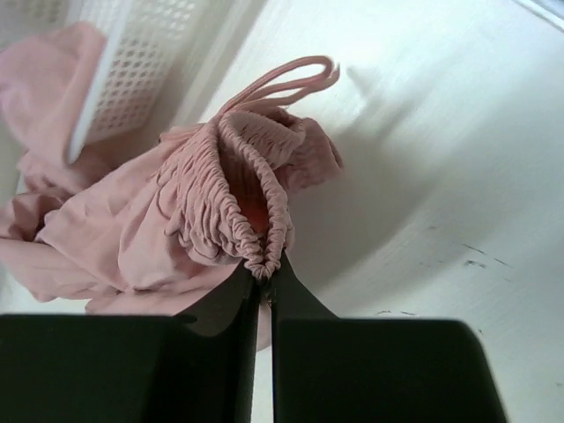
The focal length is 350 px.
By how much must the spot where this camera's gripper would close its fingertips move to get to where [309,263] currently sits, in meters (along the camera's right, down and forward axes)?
(0.033, 0.029, 0.182)

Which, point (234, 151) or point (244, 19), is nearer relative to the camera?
point (234, 151)

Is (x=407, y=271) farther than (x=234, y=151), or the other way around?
(x=407, y=271)

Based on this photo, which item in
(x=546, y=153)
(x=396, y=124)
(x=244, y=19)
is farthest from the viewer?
(x=244, y=19)

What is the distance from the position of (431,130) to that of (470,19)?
0.250 ft

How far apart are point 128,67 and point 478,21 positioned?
28.6cm

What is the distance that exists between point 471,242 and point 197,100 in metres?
0.29

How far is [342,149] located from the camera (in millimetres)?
295

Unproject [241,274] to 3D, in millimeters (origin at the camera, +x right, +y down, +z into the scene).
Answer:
(-13, 19, 111)

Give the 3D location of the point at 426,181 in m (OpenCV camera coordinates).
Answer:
(0.112, -0.028, 0.266)

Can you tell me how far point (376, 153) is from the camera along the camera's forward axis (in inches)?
11.07

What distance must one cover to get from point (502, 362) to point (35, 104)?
18.80 inches

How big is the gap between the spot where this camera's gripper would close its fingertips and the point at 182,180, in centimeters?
5.4

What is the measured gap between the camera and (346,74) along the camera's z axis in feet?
0.92

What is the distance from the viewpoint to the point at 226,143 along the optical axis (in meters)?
0.15

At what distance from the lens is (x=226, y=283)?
0.338ft

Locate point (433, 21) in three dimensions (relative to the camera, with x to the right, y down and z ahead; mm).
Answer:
(108, -140, 244)

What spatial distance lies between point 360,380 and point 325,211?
11.24 inches

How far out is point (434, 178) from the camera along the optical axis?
263 millimetres

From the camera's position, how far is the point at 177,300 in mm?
233

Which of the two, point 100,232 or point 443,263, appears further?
point 443,263

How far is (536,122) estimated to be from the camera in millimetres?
225

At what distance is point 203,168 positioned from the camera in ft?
0.50

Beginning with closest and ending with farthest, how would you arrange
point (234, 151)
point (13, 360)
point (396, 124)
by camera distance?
point (13, 360) → point (234, 151) → point (396, 124)

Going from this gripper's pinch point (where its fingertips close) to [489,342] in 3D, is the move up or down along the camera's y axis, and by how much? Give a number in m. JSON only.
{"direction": "down", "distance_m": 0.080}

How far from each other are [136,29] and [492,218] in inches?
12.90

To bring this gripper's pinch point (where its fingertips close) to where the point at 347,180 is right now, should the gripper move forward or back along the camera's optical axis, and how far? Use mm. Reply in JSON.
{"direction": "forward", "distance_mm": 148}
